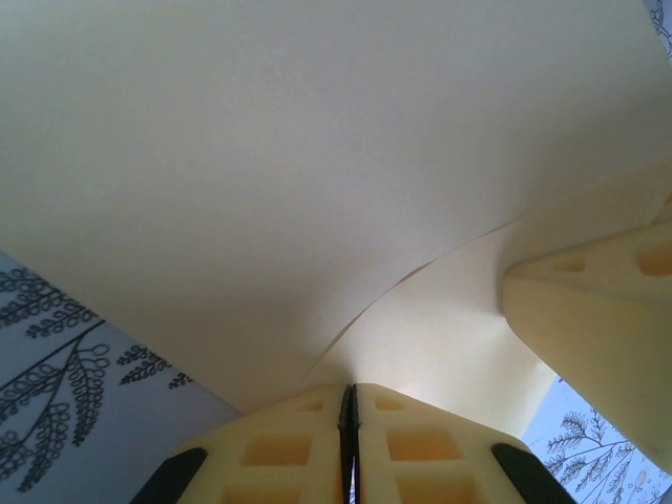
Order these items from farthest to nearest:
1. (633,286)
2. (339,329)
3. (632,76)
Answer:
(632,76) > (339,329) > (633,286)

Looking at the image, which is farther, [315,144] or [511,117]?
[511,117]

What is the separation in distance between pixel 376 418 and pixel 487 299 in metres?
0.052

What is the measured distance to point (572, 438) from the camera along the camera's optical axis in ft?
0.502

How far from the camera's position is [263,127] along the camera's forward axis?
7.1 cm

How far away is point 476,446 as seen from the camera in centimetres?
6.3

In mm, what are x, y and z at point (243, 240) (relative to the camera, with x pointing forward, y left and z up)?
(73, 17, 2)

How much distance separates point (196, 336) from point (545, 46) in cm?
10.6

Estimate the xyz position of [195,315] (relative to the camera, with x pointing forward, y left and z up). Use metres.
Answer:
(0.072, 0.025, -0.011)

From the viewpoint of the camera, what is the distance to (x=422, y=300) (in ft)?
0.320

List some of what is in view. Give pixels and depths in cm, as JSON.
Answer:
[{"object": "paper", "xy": [316, 158], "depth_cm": 7.7}]

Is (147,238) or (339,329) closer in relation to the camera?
(147,238)

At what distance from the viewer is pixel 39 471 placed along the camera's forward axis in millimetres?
65

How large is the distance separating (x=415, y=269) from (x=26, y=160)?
2.90 inches

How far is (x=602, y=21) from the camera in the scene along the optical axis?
11.1cm

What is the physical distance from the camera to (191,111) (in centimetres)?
6.5

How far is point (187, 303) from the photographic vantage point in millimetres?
71

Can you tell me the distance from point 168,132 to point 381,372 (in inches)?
2.68
